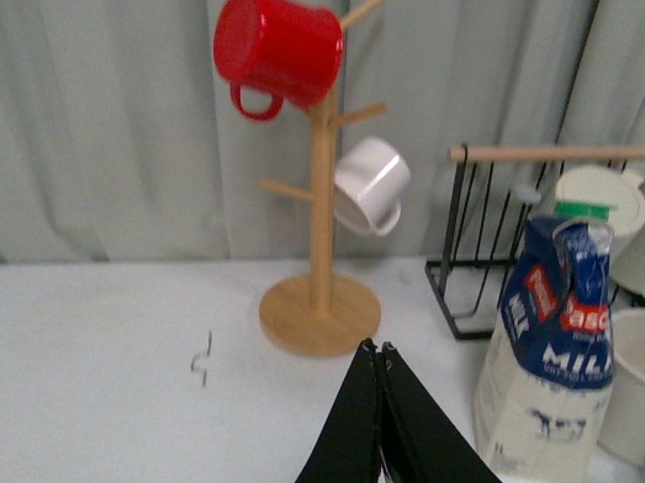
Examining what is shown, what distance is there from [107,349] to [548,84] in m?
0.502

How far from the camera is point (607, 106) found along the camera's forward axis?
0.498 m

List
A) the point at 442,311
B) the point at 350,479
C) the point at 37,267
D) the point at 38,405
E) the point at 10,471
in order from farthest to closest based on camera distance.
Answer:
the point at 37,267 → the point at 442,311 → the point at 38,405 → the point at 10,471 → the point at 350,479

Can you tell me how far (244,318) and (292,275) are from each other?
0.090 meters

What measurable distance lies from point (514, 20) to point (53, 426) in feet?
1.750

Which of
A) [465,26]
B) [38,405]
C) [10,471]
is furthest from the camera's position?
[465,26]

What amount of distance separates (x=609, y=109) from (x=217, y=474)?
50.2 cm

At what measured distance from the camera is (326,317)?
0.492m

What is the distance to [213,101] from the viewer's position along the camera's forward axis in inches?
18.62

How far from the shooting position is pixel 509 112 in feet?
1.621

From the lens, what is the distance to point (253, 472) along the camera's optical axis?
360 millimetres

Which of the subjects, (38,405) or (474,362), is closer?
(38,405)

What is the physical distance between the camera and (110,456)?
36.9 cm

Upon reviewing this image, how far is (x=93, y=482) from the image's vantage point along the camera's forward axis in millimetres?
352

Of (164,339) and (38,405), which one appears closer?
(38,405)

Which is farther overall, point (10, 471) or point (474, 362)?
point (474, 362)

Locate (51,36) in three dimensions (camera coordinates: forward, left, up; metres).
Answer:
(0.417, 0.232, 0.175)

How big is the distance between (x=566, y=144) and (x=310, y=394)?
0.377m

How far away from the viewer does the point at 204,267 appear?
58.4cm

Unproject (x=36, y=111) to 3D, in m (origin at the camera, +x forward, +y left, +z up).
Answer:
(0.468, 0.274, 0.125)

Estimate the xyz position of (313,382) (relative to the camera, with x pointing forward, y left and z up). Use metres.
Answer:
(0.437, 0.008, -0.125)

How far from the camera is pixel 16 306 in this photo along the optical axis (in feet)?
1.702

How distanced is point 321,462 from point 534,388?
0.897ft
